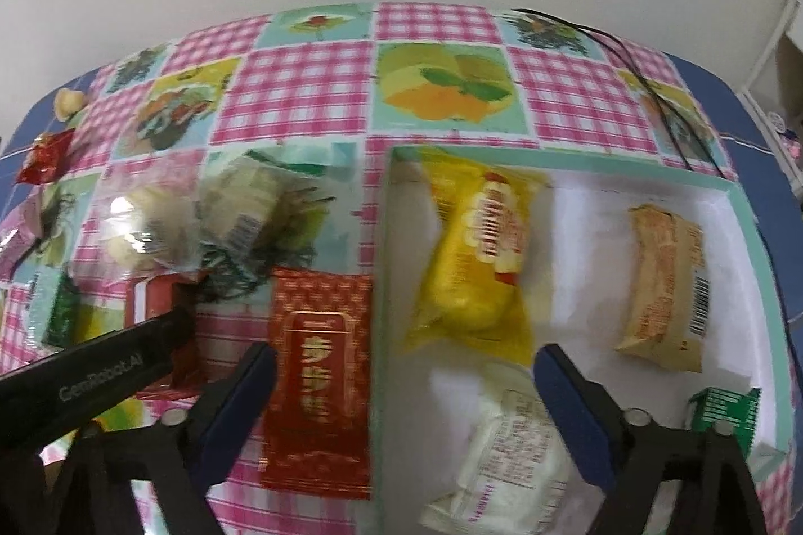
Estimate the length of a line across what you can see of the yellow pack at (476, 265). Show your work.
Real span ≈ 8.5 cm
Edges: (470, 345), (484, 164)
Span in the image = √((484 − 470)² + (345 − 164)²) = 182 px
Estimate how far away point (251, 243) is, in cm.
17.6
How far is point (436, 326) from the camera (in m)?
0.145
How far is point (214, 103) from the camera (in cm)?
24.9
